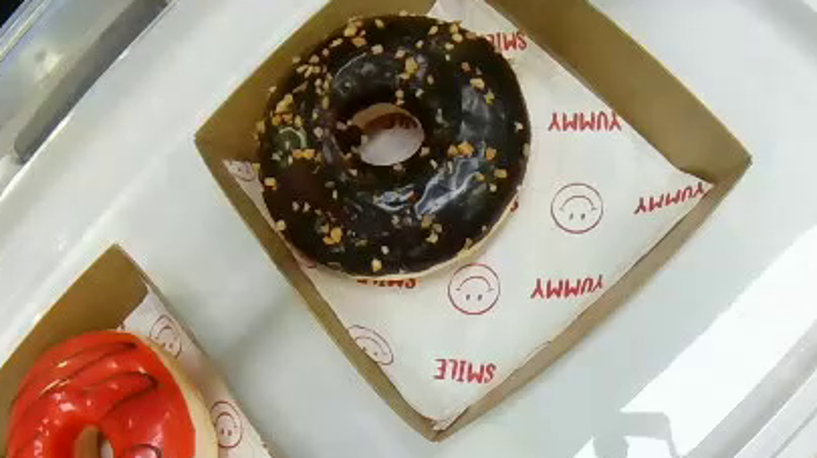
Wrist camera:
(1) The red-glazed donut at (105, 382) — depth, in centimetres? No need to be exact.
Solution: 24
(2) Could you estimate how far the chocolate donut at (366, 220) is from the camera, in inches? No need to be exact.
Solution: 9
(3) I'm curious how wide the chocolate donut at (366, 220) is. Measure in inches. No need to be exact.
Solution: 3
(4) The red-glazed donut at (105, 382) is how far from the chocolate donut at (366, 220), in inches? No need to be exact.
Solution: 4
